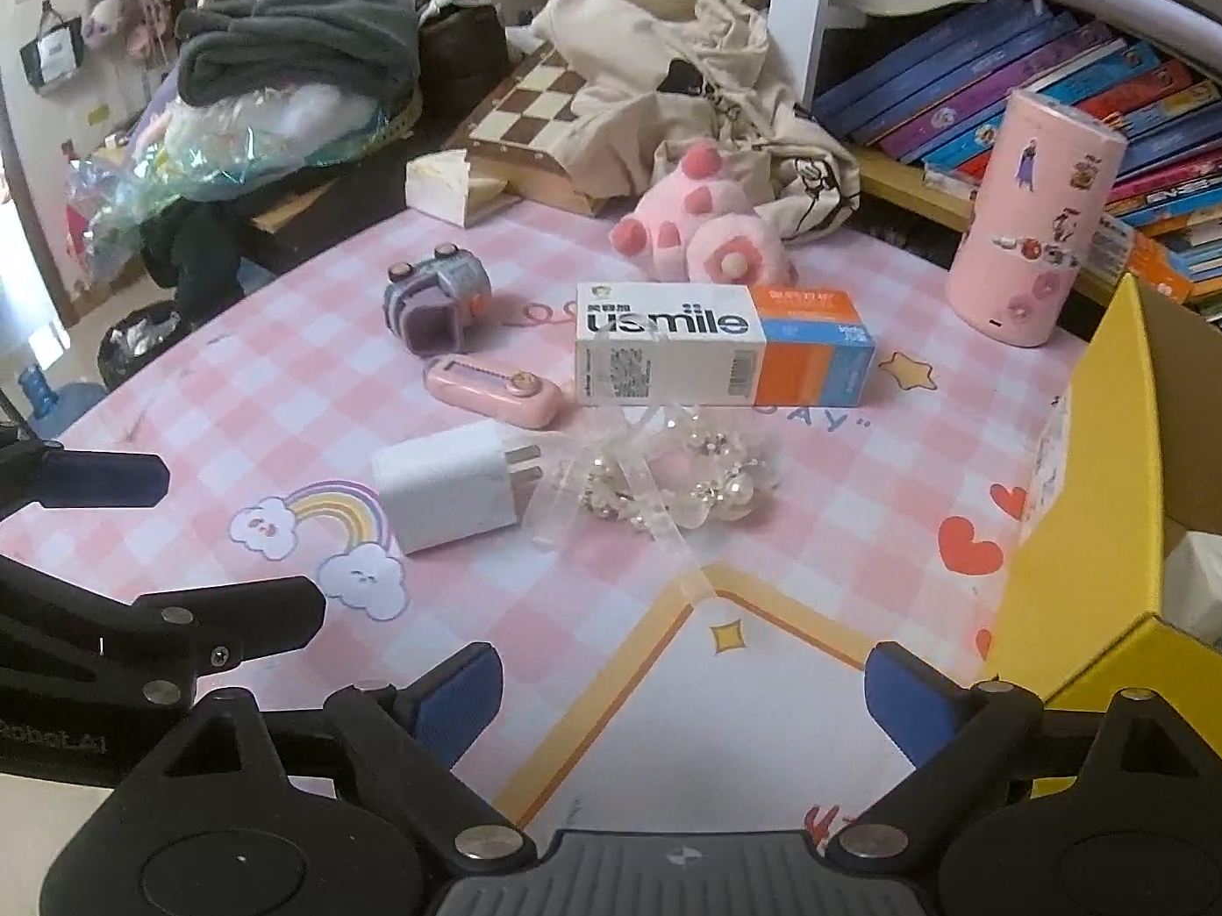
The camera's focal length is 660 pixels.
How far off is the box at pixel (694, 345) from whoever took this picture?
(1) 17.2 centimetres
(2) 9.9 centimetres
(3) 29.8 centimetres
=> (3) 29.8 centimetres
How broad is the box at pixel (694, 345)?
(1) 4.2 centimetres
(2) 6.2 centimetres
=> (2) 6.2 centimetres
